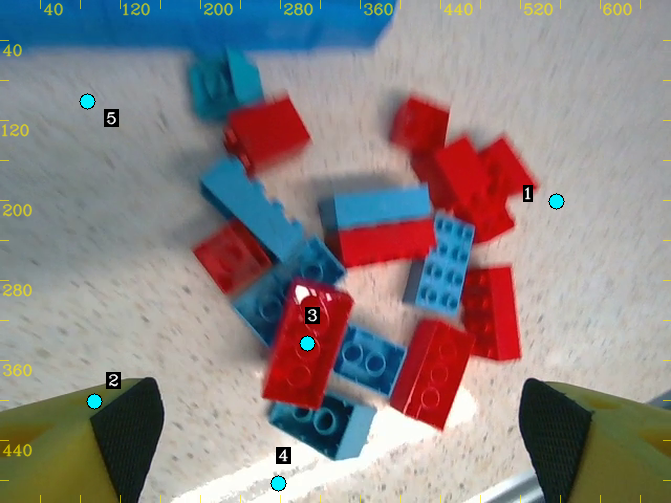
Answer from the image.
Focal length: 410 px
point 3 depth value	214 mm.
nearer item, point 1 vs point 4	Point 4.
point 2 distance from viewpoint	76 mm.
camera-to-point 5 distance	236 mm.
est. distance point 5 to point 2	221 mm.
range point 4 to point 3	98 mm.
